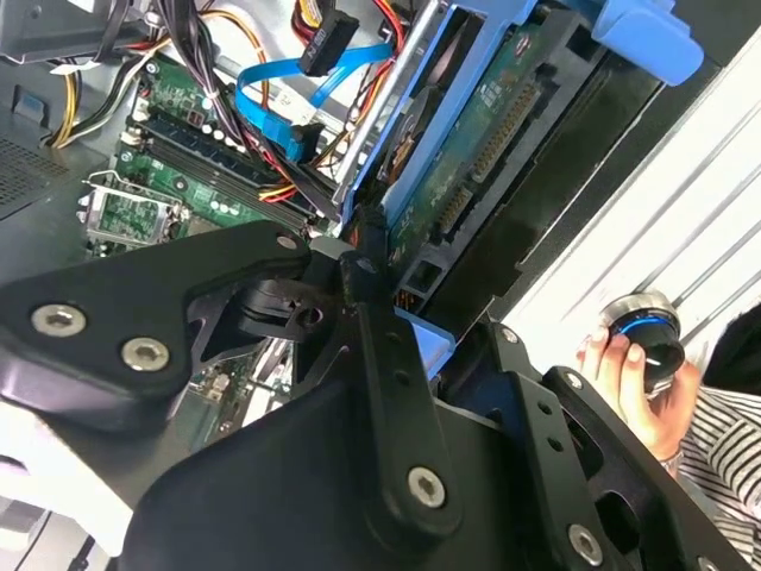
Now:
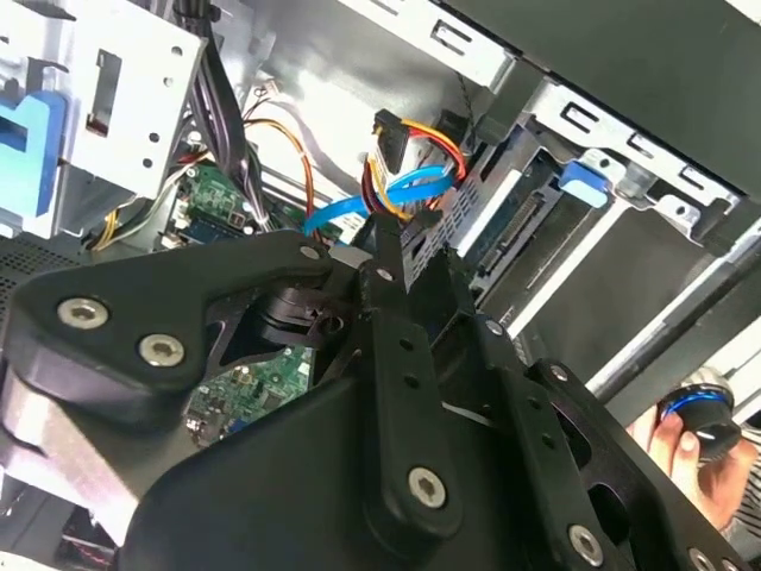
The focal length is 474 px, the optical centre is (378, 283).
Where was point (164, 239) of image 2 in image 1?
[124, 135]
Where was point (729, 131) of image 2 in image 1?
out of view
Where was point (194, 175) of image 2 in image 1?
[154, 71]
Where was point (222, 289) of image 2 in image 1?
on the gripper
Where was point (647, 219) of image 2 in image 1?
hidden
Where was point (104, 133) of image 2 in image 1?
out of view
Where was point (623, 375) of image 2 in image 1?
hidden
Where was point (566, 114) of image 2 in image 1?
out of view
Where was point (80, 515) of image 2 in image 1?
hidden
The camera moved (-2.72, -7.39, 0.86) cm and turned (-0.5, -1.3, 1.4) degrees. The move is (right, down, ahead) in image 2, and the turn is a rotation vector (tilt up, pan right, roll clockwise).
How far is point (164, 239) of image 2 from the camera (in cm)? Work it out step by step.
In image 1: (124, 135)
Lens distortion: small
Without the rotation = (124, 135) rotated by (0.5, 1.3, -1.4) degrees = (133, 138)
Disparity in y = 138 - 239 = -101 px
Pixels from centre = 138 - 283 = -145 px
Depth = (focal length * move down - pixels from centre * move ahead) / disparity = (474 * (-7.39) - (-145) * 0.86) / (-101) = (-3502.86 - (-124.7)) / (-101) = -3378.16 / (-101) = 33.4 cm
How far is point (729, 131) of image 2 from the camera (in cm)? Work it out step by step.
In image 1: out of view, so can't triangulate
Depth by eye ~ 14.1 cm
